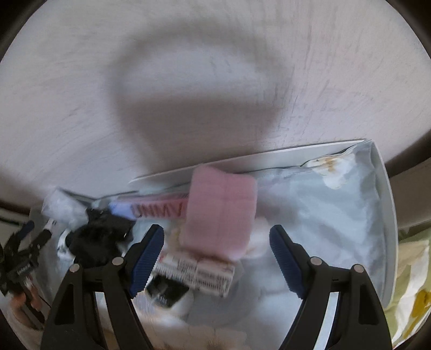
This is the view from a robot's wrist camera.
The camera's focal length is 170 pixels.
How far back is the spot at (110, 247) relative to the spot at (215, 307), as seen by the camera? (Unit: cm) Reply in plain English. The range offset of the spot at (110, 247) beyond the spot at (215, 307) is 2cm.
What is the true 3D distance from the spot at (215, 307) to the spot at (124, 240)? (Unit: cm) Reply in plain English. The distance of the spot at (215, 307) from the spot at (124, 240) is about 13cm.
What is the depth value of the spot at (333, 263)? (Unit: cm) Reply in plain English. Measured from the camera, the spot at (333, 263) is 13cm away.
